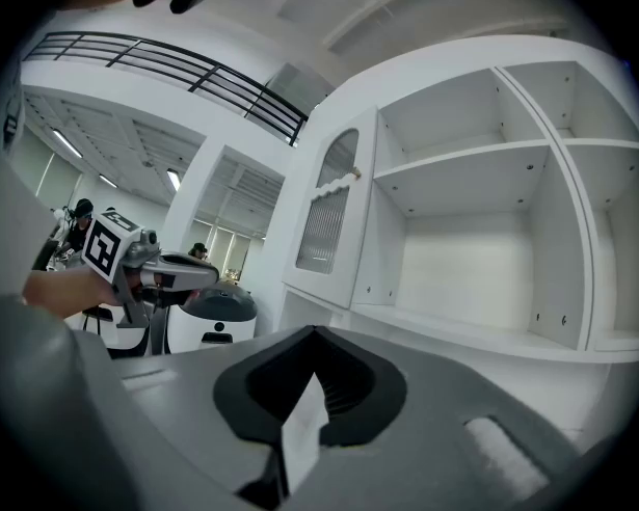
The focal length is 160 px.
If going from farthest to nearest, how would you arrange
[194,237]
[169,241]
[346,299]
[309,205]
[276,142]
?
[194,237] > [276,142] > [169,241] > [309,205] > [346,299]

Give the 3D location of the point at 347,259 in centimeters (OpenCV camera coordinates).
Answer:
(6.1, 0.8, 33.9)

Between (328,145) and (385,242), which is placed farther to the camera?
(328,145)

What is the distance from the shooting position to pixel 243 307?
80.2 centimetres

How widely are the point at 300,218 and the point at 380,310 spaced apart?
399 mm

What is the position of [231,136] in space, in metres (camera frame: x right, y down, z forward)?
(-0.881, -1.190, 1.211)

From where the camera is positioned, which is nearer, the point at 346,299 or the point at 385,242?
the point at 346,299

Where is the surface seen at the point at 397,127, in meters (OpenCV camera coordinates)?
(0.284, -0.459, 0.436)

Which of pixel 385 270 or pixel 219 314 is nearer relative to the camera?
pixel 385 270

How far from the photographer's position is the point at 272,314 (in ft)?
3.391

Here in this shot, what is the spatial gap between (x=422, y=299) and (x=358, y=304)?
230mm

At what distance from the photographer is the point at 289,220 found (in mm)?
1213

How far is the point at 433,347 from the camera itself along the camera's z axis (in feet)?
1.129

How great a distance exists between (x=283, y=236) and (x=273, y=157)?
1.014 m

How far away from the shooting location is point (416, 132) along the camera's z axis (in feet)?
1.410

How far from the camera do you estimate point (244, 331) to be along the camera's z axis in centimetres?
80.2

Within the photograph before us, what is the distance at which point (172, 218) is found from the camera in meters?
0.993

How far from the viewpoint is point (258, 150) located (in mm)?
1410

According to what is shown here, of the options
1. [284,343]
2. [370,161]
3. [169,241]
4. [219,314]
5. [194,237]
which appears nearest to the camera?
[284,343]

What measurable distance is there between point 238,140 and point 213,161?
1.159ft

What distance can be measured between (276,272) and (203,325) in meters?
0.608

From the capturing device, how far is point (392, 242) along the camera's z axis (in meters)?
0.420

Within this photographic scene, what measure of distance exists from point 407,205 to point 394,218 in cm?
6.1
